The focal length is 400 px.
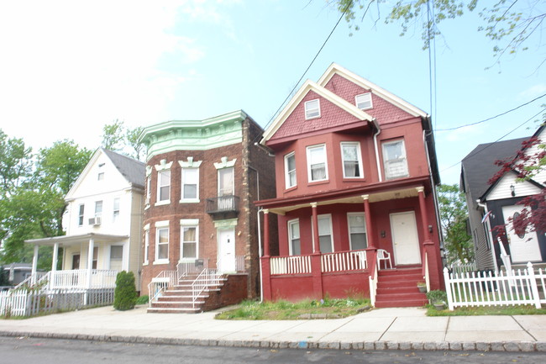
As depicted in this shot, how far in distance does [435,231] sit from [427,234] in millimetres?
1725

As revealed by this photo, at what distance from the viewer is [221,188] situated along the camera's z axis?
801 inches

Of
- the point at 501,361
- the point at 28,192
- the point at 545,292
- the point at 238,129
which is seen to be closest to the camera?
the point at 501,361

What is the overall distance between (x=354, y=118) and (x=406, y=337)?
10865 mm

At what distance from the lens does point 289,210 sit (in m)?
17.5

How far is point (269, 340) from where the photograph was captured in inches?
310

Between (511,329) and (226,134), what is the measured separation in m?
16.0

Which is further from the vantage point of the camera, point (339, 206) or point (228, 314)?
point (339, 206)

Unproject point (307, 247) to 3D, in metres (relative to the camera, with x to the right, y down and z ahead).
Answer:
(1.43, 2.76, 16.70)

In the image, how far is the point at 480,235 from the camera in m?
21.2

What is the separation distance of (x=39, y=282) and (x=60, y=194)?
490 inches

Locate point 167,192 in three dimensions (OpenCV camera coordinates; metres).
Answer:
(-5.64, 0.58, 21.19)

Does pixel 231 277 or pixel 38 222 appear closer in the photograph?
pixel 231 277

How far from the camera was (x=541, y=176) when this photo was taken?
16.2 meters

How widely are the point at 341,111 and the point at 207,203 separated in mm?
8185

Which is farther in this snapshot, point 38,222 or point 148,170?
point 38,222

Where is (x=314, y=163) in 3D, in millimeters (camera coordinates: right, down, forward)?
(1789, -795, 17047)

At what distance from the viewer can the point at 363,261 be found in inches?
549

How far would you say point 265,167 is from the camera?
21.8 m

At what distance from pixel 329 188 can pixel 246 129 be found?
6195 millimetres

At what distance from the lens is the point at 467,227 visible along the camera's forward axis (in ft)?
94.1

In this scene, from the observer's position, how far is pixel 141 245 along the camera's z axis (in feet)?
80.6

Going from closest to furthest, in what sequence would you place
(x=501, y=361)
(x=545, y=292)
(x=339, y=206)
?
1. (x=501, y=361)
2. (x=545, y=292)
3. (x=339, y=206)
